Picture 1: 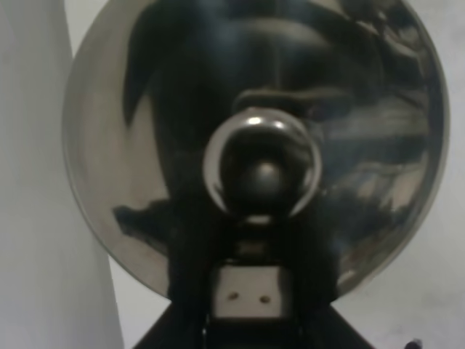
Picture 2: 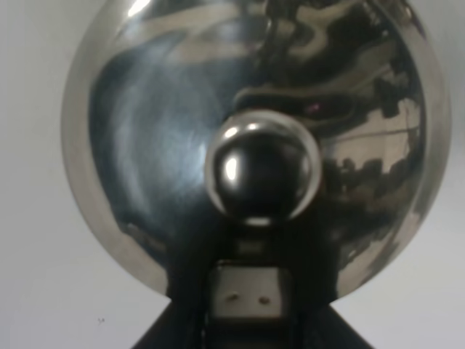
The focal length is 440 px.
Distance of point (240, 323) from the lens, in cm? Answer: 9.0 centimeters
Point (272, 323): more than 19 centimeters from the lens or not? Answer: No
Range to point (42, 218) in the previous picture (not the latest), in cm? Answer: 34.6 centimeters
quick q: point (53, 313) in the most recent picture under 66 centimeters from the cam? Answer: Yes
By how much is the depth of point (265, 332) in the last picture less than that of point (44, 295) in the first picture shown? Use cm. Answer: 27.1 centimeters
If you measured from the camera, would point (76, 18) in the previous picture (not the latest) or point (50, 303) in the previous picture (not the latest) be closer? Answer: Point (76, 18) in the previous picture (not the latest)
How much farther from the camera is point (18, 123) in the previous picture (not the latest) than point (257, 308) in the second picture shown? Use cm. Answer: 22.9 centimeters
